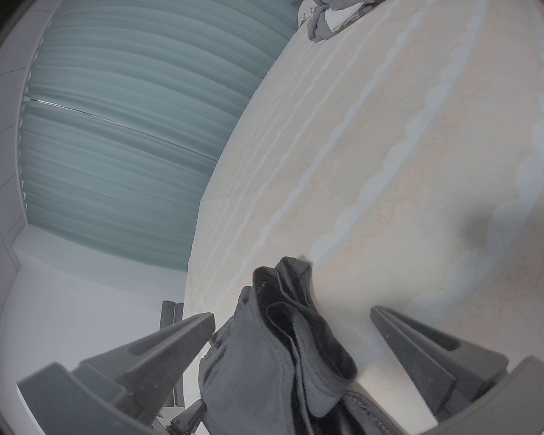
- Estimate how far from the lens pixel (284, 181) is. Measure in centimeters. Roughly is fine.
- Looks like 21 centimeters.
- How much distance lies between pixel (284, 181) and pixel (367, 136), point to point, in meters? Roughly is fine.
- 0.11 meters
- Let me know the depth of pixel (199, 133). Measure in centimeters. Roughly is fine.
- That's 132 centimeters.
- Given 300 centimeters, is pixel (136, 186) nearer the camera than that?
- yes
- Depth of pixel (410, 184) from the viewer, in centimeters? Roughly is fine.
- I'd say 8 centimeters.
